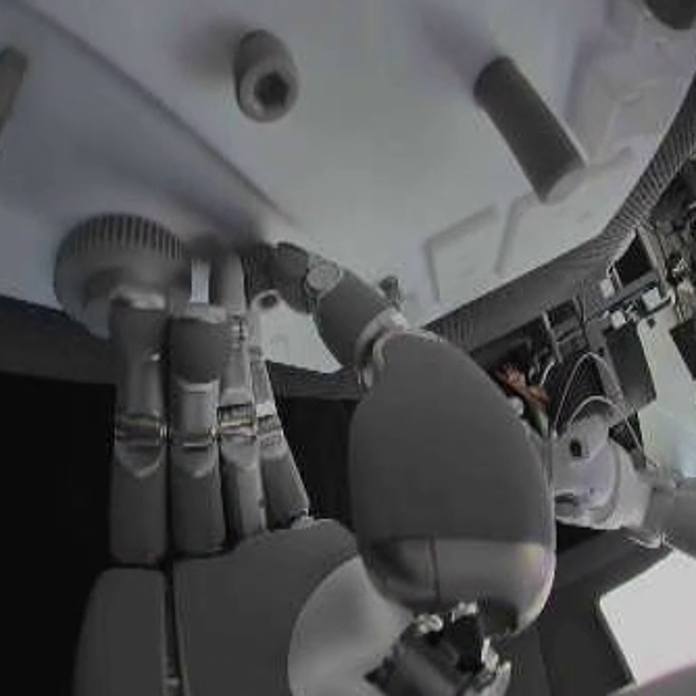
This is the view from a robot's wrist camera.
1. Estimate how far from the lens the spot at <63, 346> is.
11.9 centimeters.
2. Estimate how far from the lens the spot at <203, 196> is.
8.8 centimeters.
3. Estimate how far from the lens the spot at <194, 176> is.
7.9 centimeters.
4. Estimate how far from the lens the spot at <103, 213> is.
7.1 centimeters.
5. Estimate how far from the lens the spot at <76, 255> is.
6.7 centimeters.
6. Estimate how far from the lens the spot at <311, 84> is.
6.0 centimeters.
